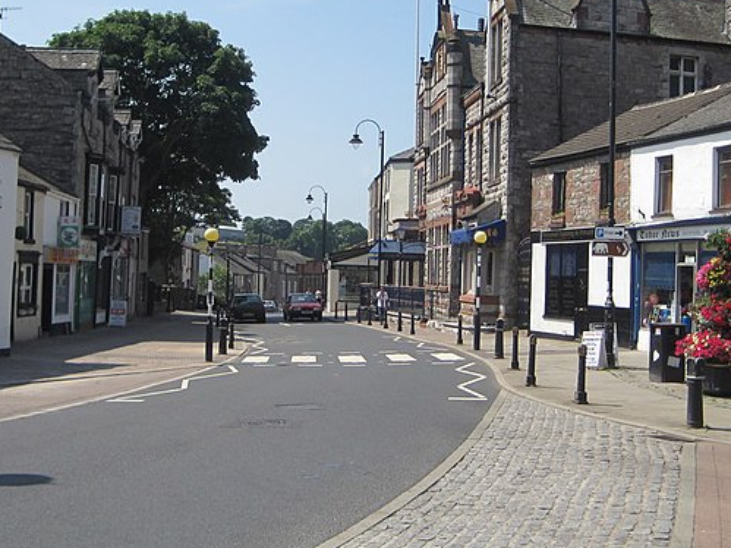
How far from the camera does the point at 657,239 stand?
28627mm

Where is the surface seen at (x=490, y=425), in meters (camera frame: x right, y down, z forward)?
(1.77, 2.14, 14.38)

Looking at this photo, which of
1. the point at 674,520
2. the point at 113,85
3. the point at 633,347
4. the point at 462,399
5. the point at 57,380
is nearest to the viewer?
the point at 674,520

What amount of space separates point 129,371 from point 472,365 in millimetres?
8284

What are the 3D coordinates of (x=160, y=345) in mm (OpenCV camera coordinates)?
(-6387, 2205, 32153)

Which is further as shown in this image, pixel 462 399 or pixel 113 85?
pixel 113 85

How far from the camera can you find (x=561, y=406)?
1651 centimetres

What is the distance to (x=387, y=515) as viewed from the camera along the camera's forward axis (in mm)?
8606

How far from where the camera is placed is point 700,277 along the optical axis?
17625mm

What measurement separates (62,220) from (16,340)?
552 centimetres

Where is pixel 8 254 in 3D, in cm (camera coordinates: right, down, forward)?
(-898, -51, 2600)

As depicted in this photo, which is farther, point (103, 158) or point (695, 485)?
point (103, 158)

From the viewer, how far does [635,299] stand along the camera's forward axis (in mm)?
30135

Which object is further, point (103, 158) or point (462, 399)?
point (103, 158)

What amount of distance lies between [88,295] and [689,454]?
3097 cm

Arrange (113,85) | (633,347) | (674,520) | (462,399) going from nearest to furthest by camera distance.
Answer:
1. (674,520)
2. (462,399)
3. (633,347)
4. (113,85)

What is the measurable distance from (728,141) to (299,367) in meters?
12.2

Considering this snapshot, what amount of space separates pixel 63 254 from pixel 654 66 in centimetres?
2334

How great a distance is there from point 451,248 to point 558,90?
965 cm

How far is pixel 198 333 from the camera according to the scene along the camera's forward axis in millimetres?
39704

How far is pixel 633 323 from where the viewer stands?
3031cm

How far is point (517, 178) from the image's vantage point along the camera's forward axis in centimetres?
3963

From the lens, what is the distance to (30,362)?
24.6 m
